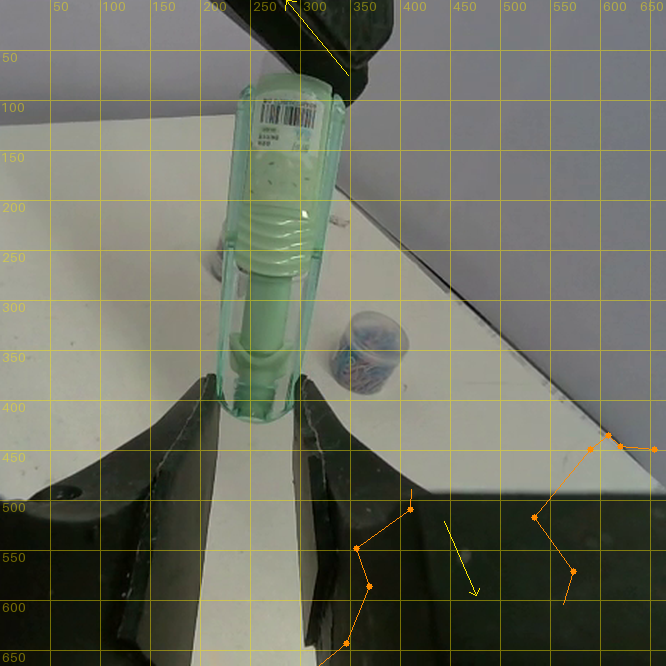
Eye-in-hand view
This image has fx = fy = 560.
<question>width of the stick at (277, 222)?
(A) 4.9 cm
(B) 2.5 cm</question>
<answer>(B)</answer>
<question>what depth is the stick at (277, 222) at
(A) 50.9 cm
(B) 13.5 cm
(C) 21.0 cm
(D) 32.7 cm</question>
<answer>(B)</answer>
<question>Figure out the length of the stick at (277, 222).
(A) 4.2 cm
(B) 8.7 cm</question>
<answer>(B)</answer>
